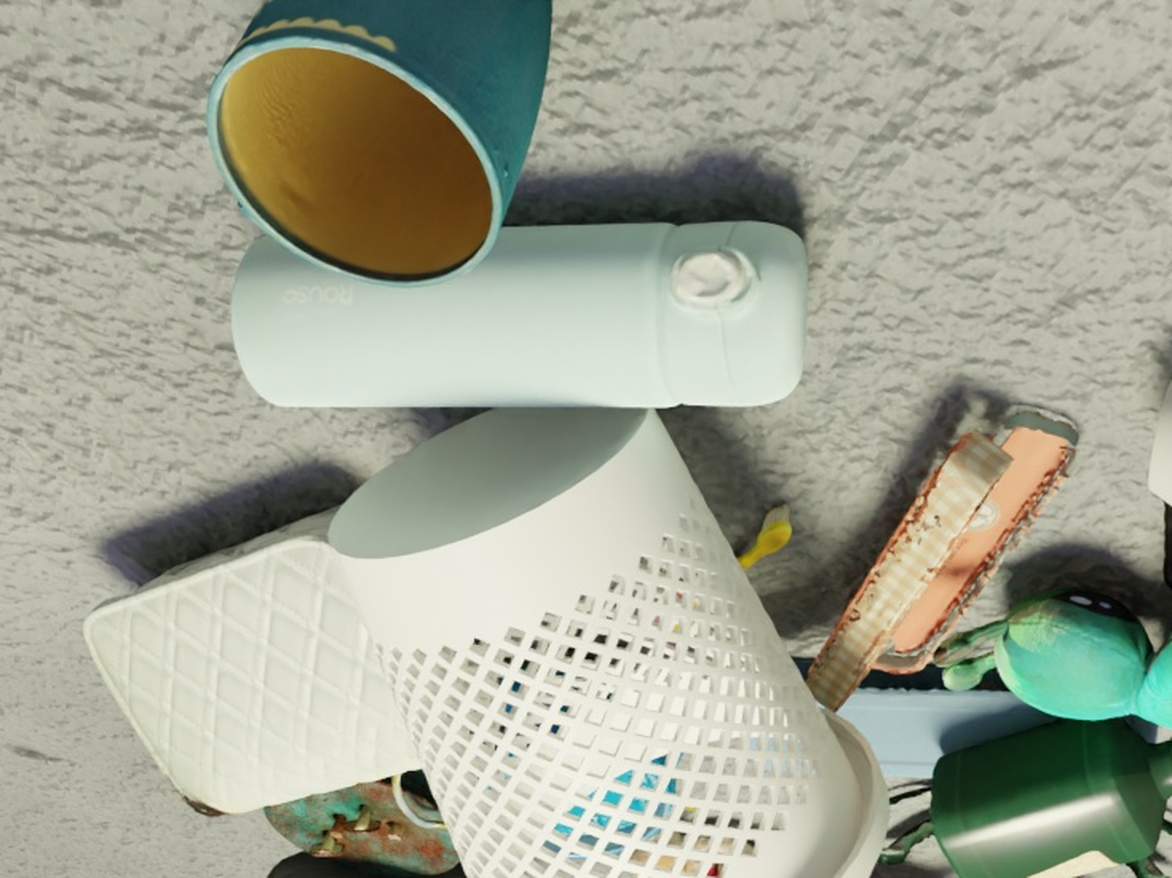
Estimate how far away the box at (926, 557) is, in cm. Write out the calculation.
Edge pixels: (1047, 410), (825, 707)
Physical size across the view ≈ 16.2 cm
Apparent size = sqrt((1047 - 825)^2 + (707 - 410)^2) = 371 px
Focal length ≈ 1470 px
Distance from the camera = focal length * physical size / apparent size = 1470 * 16.2 / 371 = 64.2 cm
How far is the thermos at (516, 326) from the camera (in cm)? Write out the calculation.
Edge pixels: (229, 315), (807, 315)
Physical size across the view ≈ 21.0 cm
Apparent size = 807 - 229 = 578 px
Distance from the camera = focal length * physical size / apparent size = 1470 * 21.0 / 578 = 53.4 cm
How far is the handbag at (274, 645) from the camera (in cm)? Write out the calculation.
Edge pixels: (131, 727), (373, 640)
Physical size across the view ≈ 12.8 cm
Apparent size = sqrt((373 - 131)^2 + (727 - 640)^2) = 257 px
Distance from the camera = focal length * physical size / apparent size = 1470 * 12.8 / 257 = 73.2 cm
